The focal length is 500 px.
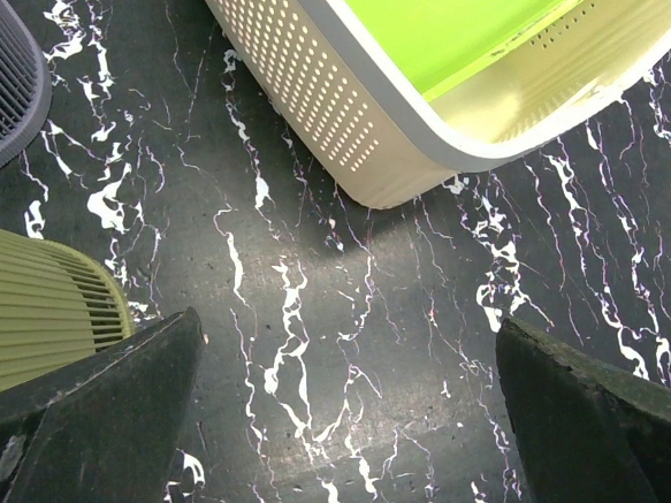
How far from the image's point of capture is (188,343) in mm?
139

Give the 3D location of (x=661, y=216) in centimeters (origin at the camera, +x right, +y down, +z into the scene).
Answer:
(37.1, -3.9, 55.0)

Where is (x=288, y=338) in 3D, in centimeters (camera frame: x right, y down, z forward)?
(-4.0, 7.5, 42.7)

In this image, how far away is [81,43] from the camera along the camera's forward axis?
1.393 ft

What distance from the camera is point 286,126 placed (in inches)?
17.98

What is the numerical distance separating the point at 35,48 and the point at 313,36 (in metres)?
0.239

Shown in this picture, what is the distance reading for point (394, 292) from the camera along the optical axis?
457mm

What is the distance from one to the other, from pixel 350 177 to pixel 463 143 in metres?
0.152

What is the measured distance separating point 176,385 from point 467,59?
32.9cm

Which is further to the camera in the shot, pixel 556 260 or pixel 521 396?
pixel 556 260

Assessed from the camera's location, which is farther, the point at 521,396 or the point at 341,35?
the point at 341,35

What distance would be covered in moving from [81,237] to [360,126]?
0.241 metres

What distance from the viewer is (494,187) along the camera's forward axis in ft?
1.646

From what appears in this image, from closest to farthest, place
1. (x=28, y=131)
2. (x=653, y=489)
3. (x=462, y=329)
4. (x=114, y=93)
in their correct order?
(x=653, y=489), (x=28, y=131), (x=114, y=93), (x=462, y=329)

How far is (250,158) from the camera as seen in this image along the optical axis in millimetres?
444

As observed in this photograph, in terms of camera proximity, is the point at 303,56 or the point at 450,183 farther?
the point at 450,183

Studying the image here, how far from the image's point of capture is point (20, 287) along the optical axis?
0.751ft

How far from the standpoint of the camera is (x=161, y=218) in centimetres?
41.8

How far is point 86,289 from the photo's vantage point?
12.58 inches

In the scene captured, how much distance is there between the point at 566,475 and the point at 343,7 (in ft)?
0.796

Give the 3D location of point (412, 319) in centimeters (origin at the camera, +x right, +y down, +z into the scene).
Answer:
(7.2, 6.3, 45.7)

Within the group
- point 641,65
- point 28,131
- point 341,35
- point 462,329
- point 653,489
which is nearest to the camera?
point 653,489
